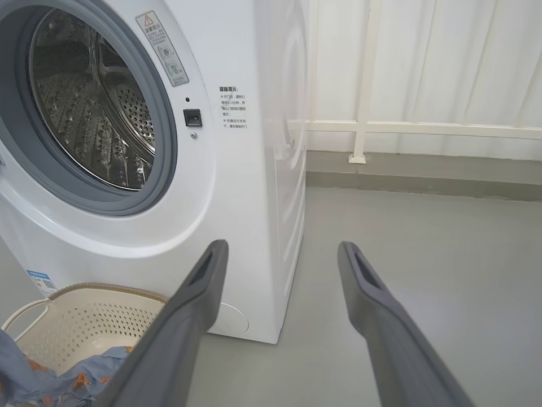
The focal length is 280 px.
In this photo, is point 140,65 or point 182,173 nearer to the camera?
point 140,65

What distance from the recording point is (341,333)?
57.0 centimetres

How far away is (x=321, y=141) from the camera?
121.2cm

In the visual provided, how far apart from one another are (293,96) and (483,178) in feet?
2.930

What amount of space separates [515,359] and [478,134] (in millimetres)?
802

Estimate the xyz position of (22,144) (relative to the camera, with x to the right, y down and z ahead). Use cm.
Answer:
(-40.1, -9.5, 44.1)

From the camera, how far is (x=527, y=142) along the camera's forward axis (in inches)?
42.11

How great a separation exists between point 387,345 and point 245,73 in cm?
28.1

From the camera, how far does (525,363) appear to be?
1.606 ft

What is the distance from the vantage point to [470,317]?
0.582 metres

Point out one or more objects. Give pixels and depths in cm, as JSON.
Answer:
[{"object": "cream rail", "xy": [478, 131], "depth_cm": 100.0}, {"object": "white ribbed wall", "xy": [450, 68], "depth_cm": 96.4}]

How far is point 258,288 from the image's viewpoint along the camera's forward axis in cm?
44.9

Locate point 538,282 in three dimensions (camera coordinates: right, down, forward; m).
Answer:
(0.642, 0.191, 0.646)

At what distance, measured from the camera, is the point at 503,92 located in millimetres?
949

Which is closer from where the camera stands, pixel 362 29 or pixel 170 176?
pixel 170 176

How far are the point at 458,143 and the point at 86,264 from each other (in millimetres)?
1325

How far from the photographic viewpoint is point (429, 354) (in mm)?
61

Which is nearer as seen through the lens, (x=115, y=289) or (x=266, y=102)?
(x=266, y=102)
